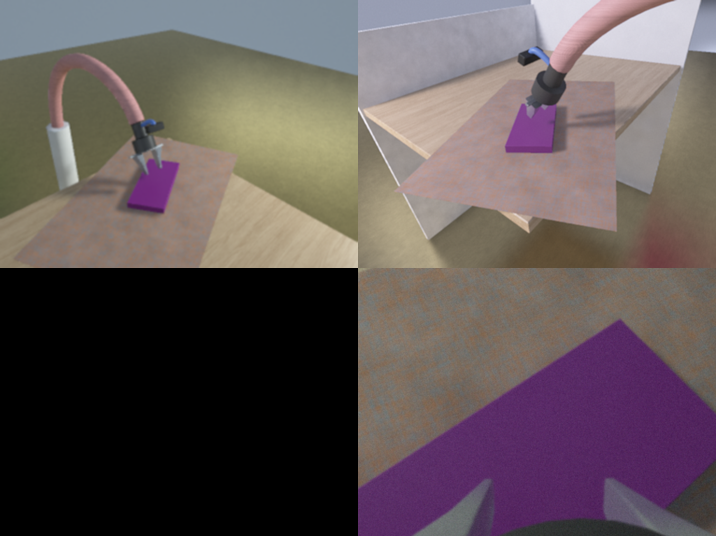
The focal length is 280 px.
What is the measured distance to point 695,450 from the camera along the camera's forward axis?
0.180 m

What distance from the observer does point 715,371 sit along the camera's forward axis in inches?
8.97

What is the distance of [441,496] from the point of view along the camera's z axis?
0.524ft

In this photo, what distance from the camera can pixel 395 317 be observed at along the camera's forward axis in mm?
225

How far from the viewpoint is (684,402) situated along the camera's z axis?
0.629 feet

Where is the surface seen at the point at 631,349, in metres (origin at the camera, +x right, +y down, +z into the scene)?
(0.068, -0.038, 0.204)

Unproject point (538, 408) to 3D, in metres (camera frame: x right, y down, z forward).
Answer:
(0.001, 0.004, 0.183)

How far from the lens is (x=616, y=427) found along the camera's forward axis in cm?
18.2

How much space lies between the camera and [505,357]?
219mm

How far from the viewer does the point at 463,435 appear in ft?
0.567

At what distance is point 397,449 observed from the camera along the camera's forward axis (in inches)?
7.40
